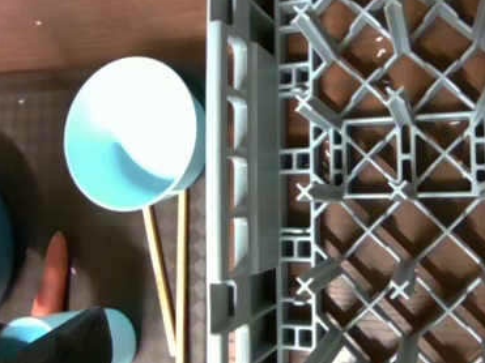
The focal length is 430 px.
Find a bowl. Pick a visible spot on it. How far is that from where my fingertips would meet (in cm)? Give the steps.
Where the fingertips would meet: at (305, 342), depth ~ 9.5 cm
Bowl: at (133, 139), depth ~ 37.2 cm
Forward = object depth - fingertip depth = 37.2 - 9.5 = 27.7 cm
Right of the fingertips ~ -15.1 cm
Down from the fingertips ~ -7.7 cm
Distance = sqrt(forward**2 + right**2 + down**2) = sqrt(27.7**2 + (-15.1)**2 + (-7.7)**2) = 32.5 cm
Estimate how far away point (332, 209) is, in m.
0.328
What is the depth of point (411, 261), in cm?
30.2
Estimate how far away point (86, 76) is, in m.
0.404
